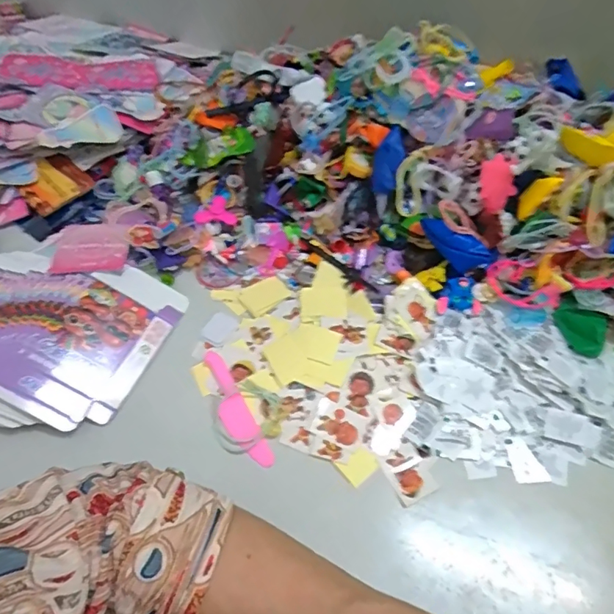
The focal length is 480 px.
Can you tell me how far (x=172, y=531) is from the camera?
0.766 feet

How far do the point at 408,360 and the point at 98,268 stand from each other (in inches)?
11.14

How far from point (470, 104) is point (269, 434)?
34.3 centimetres

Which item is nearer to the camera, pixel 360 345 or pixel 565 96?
pixel 360 345

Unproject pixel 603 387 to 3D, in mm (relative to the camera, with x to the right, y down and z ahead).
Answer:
(240, 65, 390)

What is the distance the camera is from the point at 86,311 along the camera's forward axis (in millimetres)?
406

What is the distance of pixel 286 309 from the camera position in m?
0.44

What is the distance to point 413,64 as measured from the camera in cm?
45.2

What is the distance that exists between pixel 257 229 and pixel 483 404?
0.26 m

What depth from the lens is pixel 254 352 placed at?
415mm

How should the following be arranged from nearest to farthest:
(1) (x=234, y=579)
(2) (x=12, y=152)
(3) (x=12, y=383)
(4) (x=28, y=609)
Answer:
(4) (x=28, y=609)
(1) (x=234, y=579)
(3) (x=12, y=383)
(2) (x=12, y=152)

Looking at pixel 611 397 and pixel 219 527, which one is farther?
pixel 611 397

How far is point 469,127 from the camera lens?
0.44m

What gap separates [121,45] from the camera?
2.079 feet

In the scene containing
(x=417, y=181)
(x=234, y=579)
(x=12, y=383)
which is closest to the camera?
(x=234, y=579)

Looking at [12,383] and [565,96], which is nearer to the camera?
[12,383]

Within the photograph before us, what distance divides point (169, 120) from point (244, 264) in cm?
18.4

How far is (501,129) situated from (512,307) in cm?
15.8

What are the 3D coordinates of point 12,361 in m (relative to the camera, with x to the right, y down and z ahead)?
(-0.225, 0.042, 0.370)

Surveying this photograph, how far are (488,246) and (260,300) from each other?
213 millimetres

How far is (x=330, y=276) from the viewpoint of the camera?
1.478 feet

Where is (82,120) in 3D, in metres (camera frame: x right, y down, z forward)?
(-0.240, -0.199, 0.515)

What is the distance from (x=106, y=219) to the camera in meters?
0.50
